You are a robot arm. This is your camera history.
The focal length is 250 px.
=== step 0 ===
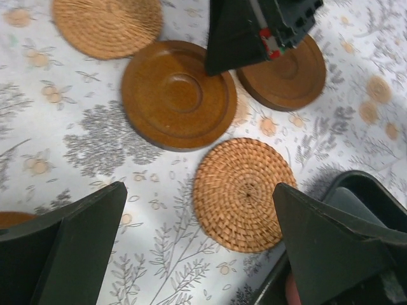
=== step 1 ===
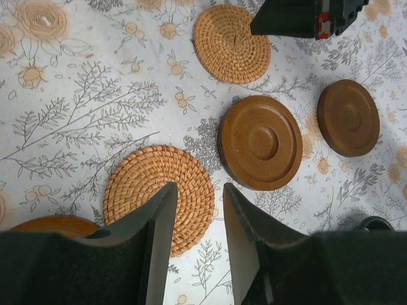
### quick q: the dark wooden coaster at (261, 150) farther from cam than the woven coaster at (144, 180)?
Yes.

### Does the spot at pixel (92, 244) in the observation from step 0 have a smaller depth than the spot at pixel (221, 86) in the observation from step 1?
Yes.

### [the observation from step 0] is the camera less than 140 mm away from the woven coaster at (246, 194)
No.

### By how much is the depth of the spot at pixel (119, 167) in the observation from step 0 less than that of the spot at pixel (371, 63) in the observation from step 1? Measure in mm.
175

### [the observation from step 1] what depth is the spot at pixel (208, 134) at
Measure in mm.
268

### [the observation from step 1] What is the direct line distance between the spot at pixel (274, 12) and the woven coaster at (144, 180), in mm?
202

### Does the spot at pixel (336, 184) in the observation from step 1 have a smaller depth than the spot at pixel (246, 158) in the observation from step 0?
No.

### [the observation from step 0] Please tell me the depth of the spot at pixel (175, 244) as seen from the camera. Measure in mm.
211

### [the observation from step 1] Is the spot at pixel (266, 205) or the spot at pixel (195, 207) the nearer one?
spot at pixel (195, 207)

